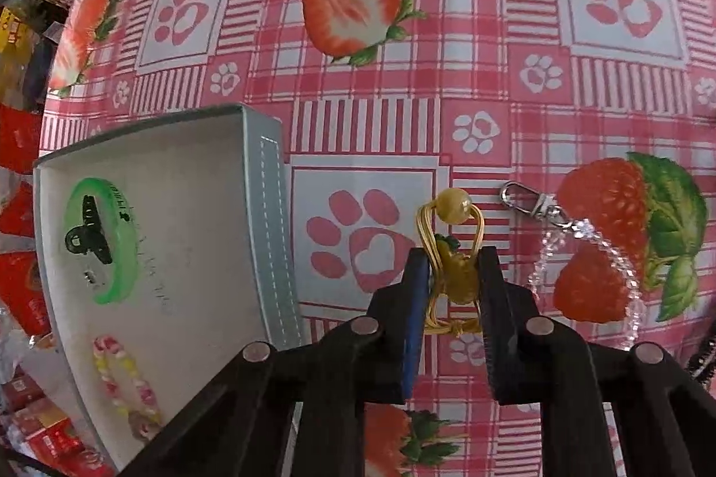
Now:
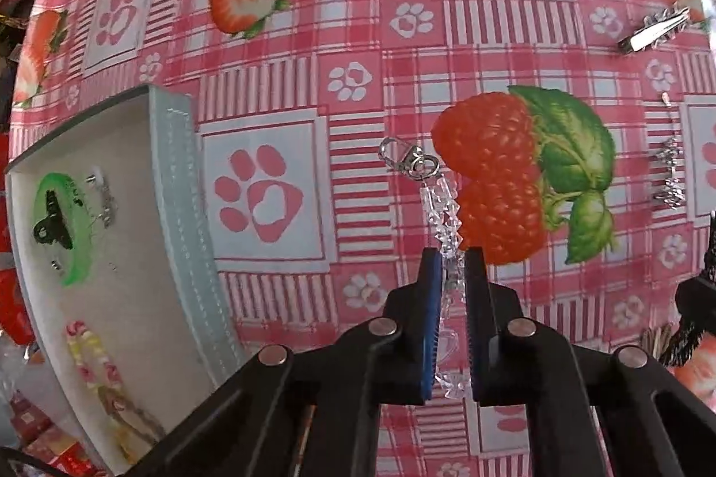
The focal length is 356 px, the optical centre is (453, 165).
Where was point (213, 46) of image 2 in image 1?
[310, 68]
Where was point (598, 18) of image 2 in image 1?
[702, 89]
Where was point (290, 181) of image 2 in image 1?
[402, 231]
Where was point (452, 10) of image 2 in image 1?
[579, 68]
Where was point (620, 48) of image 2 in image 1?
out of view
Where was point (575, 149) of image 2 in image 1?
[677, 216]
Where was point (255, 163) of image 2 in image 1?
[362, 208]
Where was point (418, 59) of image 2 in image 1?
[546, 116]
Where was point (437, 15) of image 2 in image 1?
[565, 71]
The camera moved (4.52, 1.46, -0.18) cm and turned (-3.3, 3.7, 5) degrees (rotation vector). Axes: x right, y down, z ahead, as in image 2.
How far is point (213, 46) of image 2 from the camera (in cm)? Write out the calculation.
Match in image 1: (310, 68)
Lens distortion: too large to triangulate
Depth ≈ 14.8 cm
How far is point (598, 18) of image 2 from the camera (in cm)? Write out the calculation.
Match in image 1: (702, 89)
Lens distortion: too large to triangulate
Depth ≈ 16.3 cm
